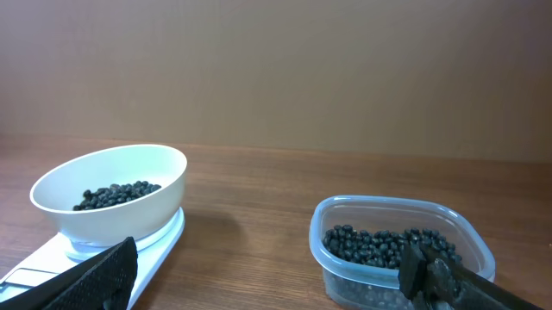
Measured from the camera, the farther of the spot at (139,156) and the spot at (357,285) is the spot at (139,156).
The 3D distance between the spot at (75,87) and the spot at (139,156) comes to 16.6 inches.
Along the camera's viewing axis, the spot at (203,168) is 22.2 inches out.
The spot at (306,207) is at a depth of 17.3 inches.
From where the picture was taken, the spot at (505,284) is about 11.9 inches away.
